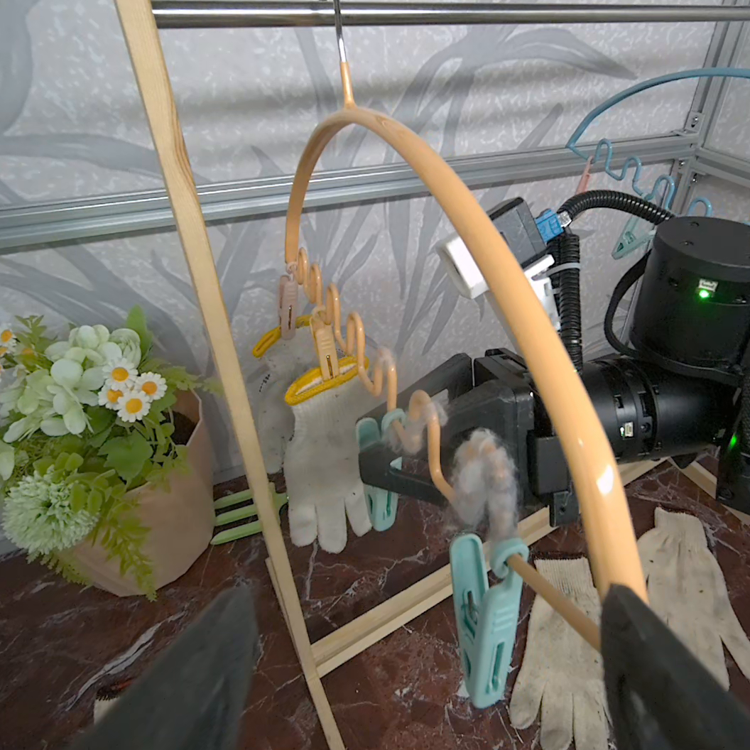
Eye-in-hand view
Q: Does the teal clip located at (381, 511) lie left or right of the jaws? Reply in plain English.
A: With the gripper as reference, the teal clip located at (381, 511) sits to the left.
Q: please estimate depth for the teal clip located at (381, 511)
A rough figure will do. Reply in plain English.
A: The z-distance from the camera to the teal clip located at (381, 511) is 26 cm.
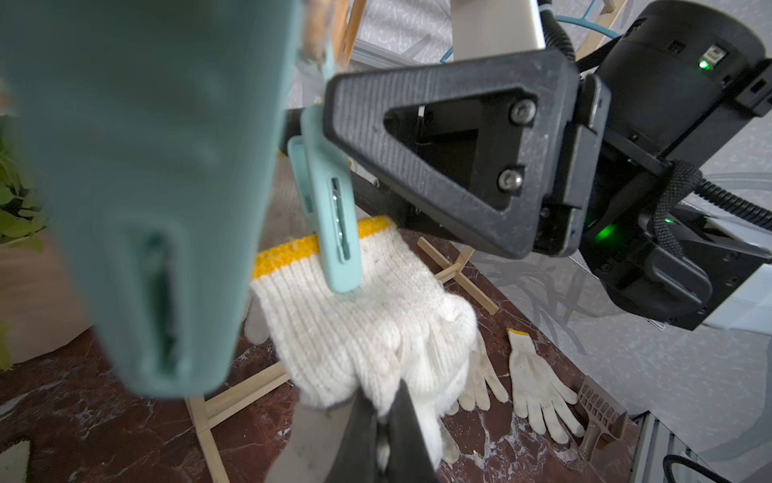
Q: Does the teal clip located at (333, 230) lie left or right of the jaws? Reply in plain English.
A: With the gripper as reference, the teal clip located at (333, 230) sits to the left.
Q: please estimate depth for the teal clip located at (333, 230)
A rough figure will do. Reply in plain English.
A: The z-distance from the camera to the teal clip located at (333, 230) is 9 cm.
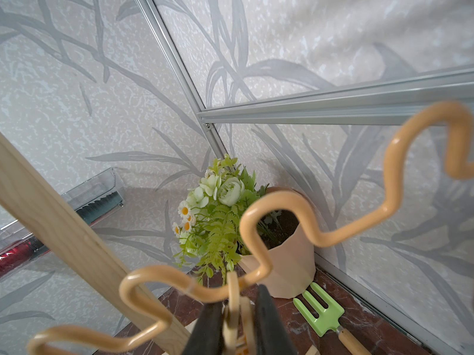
Q: Does the green garden fork lie left or right of the jaws? Reply in plain English.
A: With the gripper as reference, the green garden fork sits to the right.
Q: please estimate depth for the green garden fork
A rough figure will do. Reply in plain English.
A: The z-distance from the camera to the green garden fork is 39 cm.
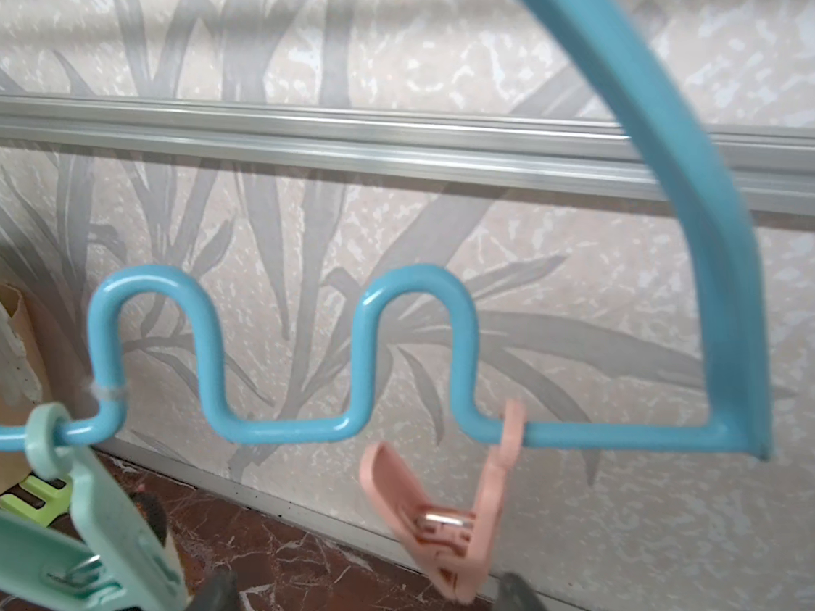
Q: Does the mint green clip located at (117, 587) lie left or right of the jaws? Reply in plain English.
A: With the gripper as reference, the mint green clip located at (117, 587) sits to the left.
Q: please estimate depth for the mint green clip located at (117, 587)
A rough figure will do. Reply in plain English.
A: The z-distance from the camera to the mint green clip located at (117, 587) is 11 cm.
